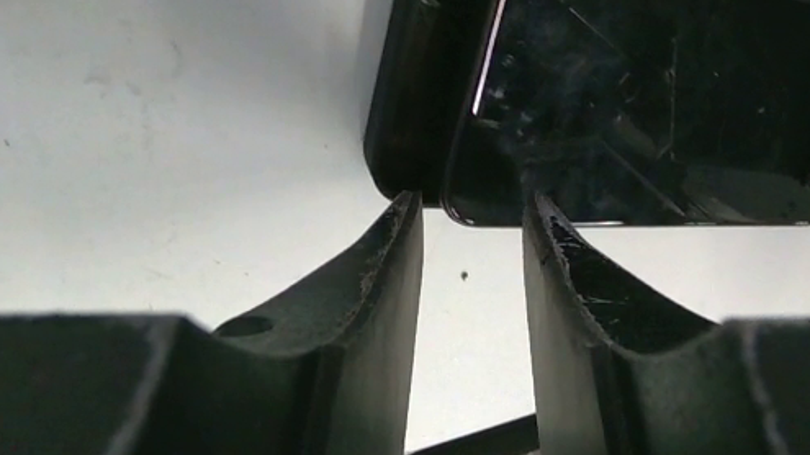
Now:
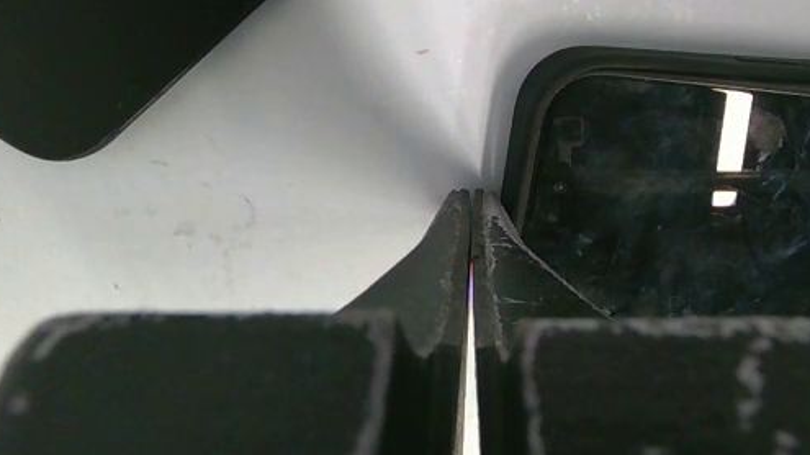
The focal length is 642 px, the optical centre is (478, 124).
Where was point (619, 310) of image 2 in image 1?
[548, 175]
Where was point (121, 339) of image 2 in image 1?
on the gripper
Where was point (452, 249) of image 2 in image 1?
on the gripper
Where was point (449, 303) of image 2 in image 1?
on the gripper
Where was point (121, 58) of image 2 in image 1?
out of view
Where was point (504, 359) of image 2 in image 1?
on the gripper
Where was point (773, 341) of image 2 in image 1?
on the gripper
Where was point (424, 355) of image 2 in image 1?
on the gripper
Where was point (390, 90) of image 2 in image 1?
out of view
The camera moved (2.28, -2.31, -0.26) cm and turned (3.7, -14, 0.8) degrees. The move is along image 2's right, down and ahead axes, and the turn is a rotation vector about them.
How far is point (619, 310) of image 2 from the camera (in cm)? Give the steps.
In image 1: (548, 175)
Lens distortion: small
With the camera's turn undone = (548, 175) rotated by (-3.7, 14, -0.8) degrees = (717, 219)
Disparity in x = 717 − 619 = 98 px
Pixels from centre = 717 − 478 = 239 px
Depth = (focal length × move right − pixels from centre × move ahead) ÷ disparity = (642 × 2.28 − 239 × (-0.26)) ÷ 98 = (1463.76 − (-62.14)) ÷ 98 = 1525.9 ÷ 98 = 15.6 cm
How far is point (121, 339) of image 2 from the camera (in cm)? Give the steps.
In image 1: it moves with the camera, so can't triangulate
Estimated depth ≈ 3.4 cm
